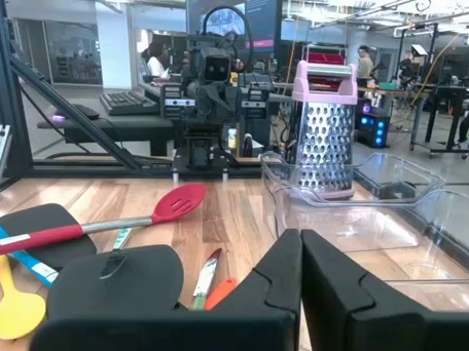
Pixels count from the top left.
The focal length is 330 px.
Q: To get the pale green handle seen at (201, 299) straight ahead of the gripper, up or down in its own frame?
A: down
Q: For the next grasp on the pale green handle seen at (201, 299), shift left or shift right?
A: left
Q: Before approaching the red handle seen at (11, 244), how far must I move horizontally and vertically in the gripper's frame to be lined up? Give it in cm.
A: left 29.9 and down 13.5
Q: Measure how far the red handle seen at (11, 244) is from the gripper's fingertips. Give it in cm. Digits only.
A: 39.8
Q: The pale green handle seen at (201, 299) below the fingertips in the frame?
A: yes
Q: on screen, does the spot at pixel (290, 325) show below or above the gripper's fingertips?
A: below
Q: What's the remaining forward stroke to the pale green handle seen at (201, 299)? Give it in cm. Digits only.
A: 19.4
